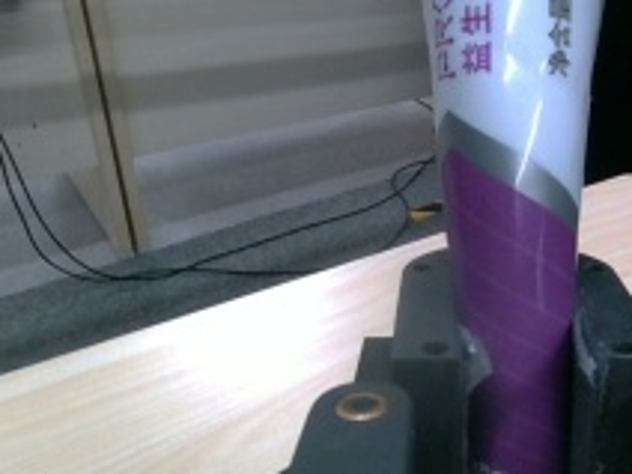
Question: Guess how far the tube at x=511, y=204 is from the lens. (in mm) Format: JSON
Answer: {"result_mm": 80}

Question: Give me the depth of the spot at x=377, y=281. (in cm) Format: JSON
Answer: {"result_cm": 46.0}

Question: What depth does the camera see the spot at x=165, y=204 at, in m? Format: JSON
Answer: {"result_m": 1.804}

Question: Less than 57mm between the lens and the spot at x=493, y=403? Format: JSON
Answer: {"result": false}

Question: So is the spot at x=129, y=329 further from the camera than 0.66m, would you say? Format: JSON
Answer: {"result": true}

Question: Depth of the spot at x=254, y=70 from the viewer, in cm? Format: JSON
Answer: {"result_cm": 151.9}

